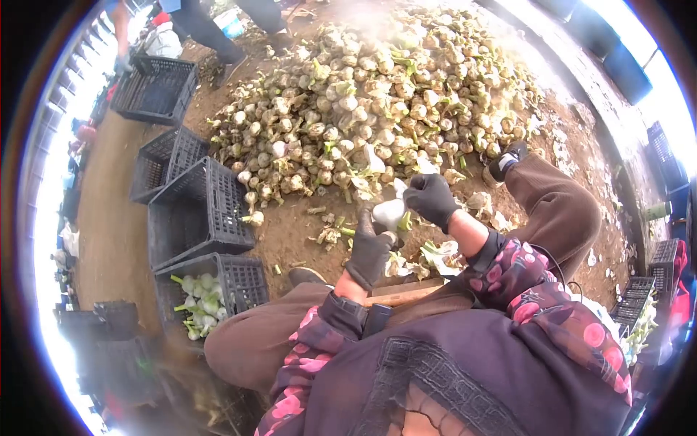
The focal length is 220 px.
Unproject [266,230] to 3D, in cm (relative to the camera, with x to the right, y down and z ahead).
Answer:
(-35.3, 1.9, 75.6)

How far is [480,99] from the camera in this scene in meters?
0.602

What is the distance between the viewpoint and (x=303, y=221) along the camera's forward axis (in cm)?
75.5

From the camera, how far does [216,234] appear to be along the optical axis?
1.806 feet

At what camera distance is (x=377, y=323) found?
333mm

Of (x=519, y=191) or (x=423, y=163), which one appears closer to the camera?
(x=519, y=191)

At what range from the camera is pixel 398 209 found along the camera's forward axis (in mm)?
382

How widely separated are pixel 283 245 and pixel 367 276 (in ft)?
1.622

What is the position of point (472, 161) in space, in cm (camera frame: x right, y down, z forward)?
(37.9, -22.1, 69.6)

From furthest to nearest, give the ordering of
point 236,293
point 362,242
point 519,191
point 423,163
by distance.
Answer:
point 423,163 > point 236,293 > point 519,191 > point 362,242

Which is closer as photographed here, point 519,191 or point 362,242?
point 362,242

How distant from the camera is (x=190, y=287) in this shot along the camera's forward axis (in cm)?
70.6

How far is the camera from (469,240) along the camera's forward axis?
33.4 cm

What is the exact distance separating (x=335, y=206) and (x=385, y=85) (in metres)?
0.428

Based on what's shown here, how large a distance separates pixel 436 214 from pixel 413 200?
45mm

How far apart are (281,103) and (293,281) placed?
594mm

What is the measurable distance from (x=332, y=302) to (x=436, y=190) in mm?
244

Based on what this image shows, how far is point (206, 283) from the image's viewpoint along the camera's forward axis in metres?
0.694

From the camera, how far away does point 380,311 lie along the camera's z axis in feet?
1.105

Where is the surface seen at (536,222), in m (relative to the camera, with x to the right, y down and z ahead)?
(0.359, -0.005, 0.364)

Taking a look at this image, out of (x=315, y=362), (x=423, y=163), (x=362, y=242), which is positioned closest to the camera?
(x=315, y=362)

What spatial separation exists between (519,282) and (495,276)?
43 millimetres
